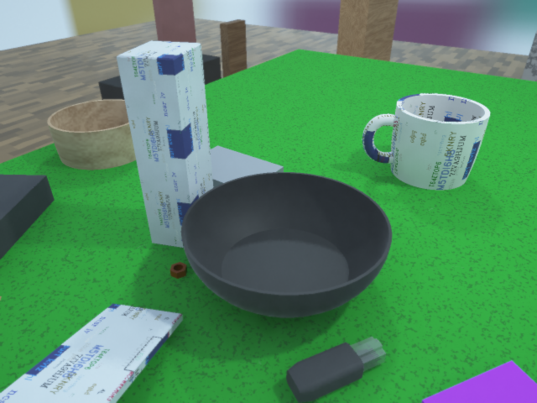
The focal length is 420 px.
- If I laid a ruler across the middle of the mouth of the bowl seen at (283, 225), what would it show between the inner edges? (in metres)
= 0.12
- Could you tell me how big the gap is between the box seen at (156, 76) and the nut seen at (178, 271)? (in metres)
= 0.02
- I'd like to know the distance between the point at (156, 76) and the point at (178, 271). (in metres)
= 0.12
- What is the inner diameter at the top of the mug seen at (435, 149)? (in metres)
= 0.07
